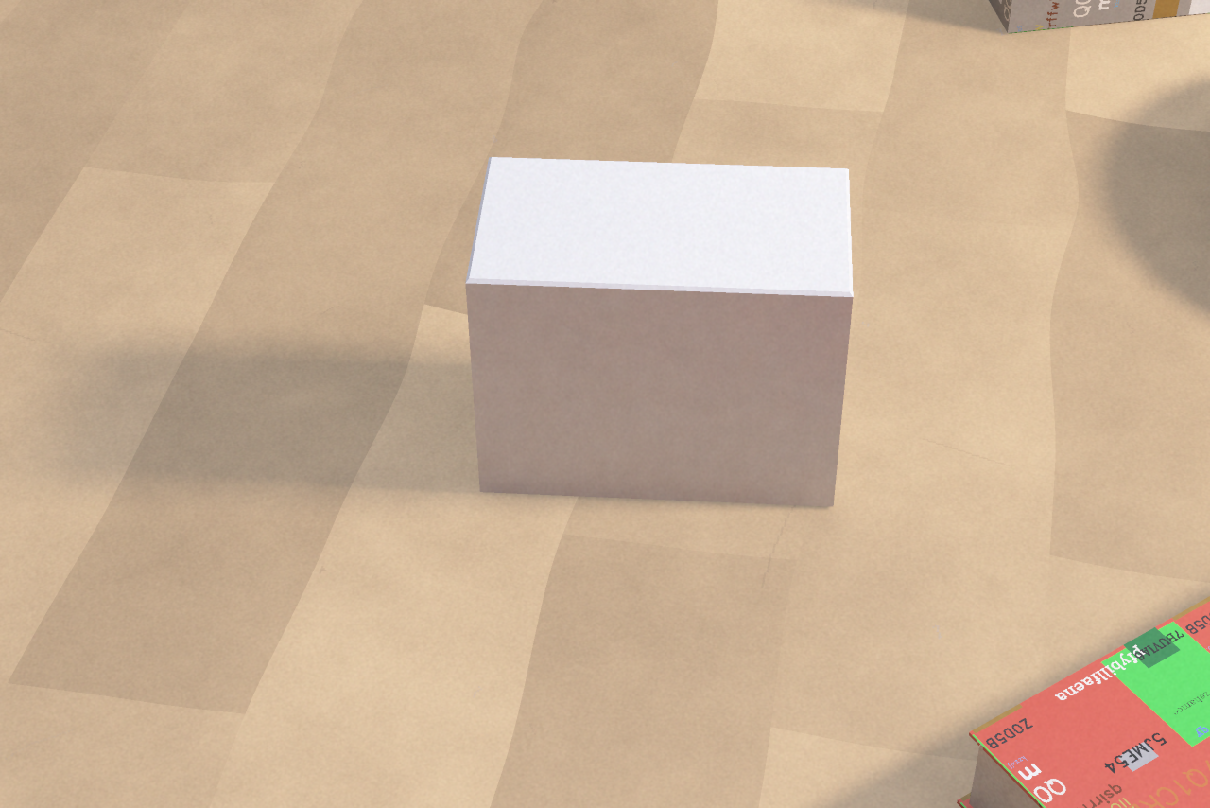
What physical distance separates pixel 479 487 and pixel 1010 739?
0.486 ft

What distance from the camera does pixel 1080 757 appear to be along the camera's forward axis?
1.348 ft

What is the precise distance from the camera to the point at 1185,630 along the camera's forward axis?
1.428 feet

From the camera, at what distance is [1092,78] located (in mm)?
632

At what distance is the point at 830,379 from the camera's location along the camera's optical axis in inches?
18.42

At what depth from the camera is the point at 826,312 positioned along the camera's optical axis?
455 millimetres

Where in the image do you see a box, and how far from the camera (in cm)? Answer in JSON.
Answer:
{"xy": [660, 329], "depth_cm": 46.1}

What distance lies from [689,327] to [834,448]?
50 mm

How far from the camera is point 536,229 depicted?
0.469 m

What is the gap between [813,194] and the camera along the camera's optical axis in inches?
18.81

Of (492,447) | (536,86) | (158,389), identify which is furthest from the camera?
(536,86)

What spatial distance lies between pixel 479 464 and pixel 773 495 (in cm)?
7.1

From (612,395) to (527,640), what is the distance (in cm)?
6.0

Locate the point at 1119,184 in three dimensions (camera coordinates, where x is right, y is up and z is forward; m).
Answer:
(0.148, 0.063, 0.591)

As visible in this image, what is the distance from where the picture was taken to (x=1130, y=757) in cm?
41.1

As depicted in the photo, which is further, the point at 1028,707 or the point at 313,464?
the point at 313,464

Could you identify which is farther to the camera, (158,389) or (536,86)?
(536,86)

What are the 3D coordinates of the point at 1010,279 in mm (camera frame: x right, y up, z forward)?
(110, 34, 560)
